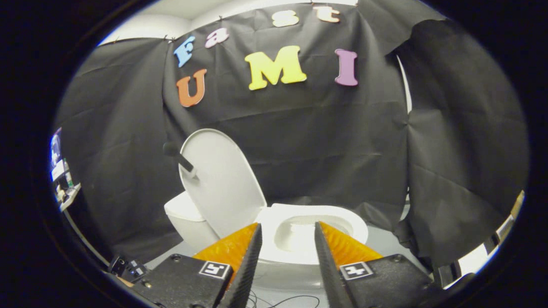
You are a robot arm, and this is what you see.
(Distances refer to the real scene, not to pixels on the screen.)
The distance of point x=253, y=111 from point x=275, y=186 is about 686 millimeters.
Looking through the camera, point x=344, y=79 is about 874 millimeters away.
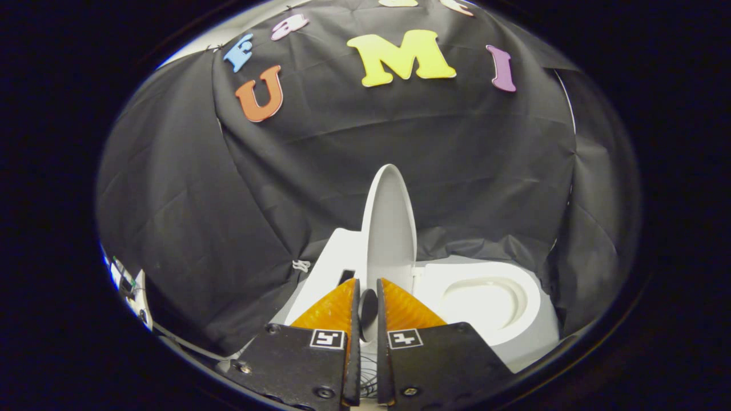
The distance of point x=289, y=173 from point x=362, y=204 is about 480 millimeters.
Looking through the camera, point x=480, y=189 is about 890 millimeters away.
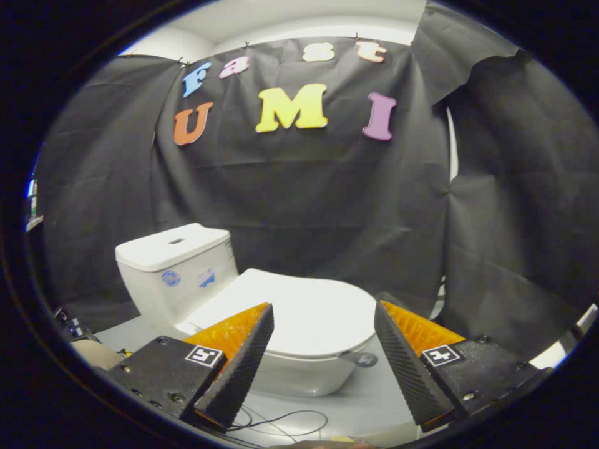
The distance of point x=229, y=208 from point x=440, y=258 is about 1227 millimeters.
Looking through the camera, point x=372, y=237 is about 1076 millimeters away.
